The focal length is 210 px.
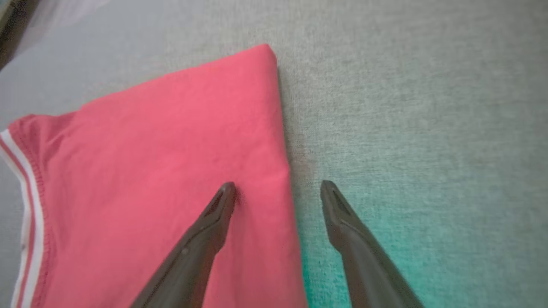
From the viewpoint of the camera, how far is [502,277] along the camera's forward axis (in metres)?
0.09

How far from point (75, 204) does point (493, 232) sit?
24.3 centimetres

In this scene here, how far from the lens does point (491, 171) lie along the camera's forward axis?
0.09 m

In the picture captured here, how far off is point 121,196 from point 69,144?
0.230ft

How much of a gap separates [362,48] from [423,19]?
0.04m

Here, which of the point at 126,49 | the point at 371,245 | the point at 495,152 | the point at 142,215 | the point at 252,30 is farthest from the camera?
the point at 126,49

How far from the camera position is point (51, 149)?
0.16m

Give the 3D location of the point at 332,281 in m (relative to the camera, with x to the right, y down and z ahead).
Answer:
(0.029, 0.055, 0.104)

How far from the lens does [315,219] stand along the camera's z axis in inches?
4.44

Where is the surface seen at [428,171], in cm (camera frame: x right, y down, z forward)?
(7.6, 0.0, 10.2)

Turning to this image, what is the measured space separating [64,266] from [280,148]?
166mm

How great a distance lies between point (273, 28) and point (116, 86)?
15.6 cm

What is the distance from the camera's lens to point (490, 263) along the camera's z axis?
8.9cm

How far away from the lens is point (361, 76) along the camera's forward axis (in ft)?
0.40

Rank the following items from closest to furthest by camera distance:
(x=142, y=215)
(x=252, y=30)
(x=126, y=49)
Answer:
(x=142, y=215) < (x=252, y=30) < (x=126, y=49)

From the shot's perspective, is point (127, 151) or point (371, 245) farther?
point (127, 151)

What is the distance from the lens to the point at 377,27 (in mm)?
126

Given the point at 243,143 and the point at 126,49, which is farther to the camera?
the point at 126,49

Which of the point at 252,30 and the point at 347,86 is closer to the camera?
the point at 347,86

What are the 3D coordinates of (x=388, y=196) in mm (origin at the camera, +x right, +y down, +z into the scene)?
(57, 13, 105)

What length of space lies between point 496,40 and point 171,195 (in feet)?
0.64

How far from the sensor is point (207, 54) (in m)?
0.16

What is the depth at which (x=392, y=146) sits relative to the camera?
0.11 meters
